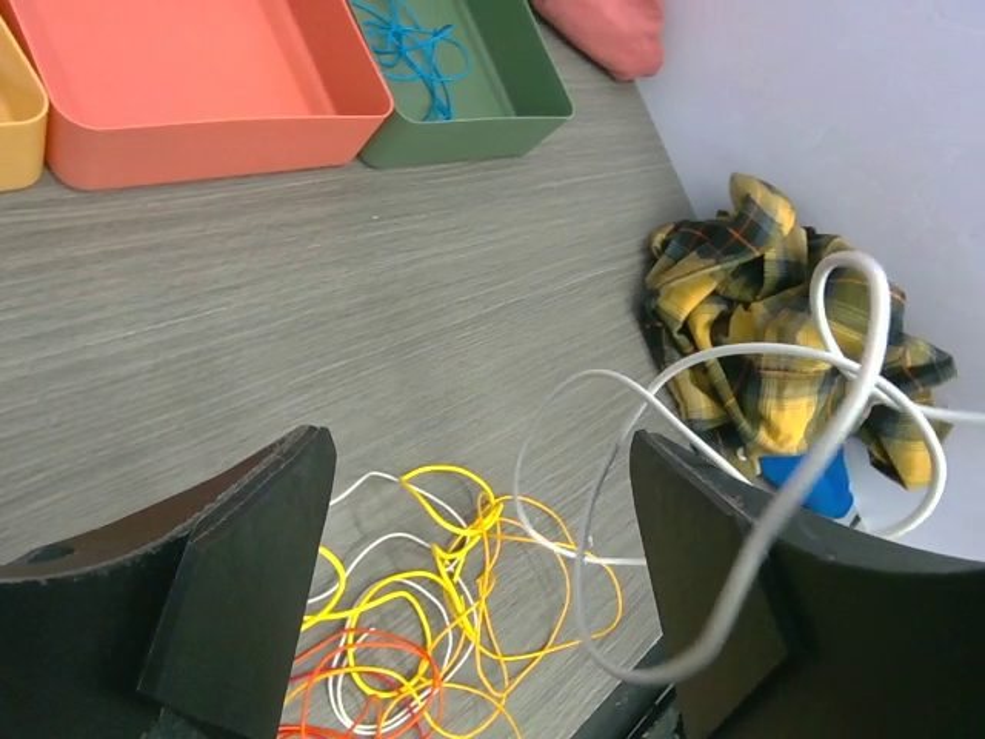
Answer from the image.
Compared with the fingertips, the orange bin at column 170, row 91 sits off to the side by 7.3 inches left.
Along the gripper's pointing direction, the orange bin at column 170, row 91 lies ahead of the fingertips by 10.7 inches.
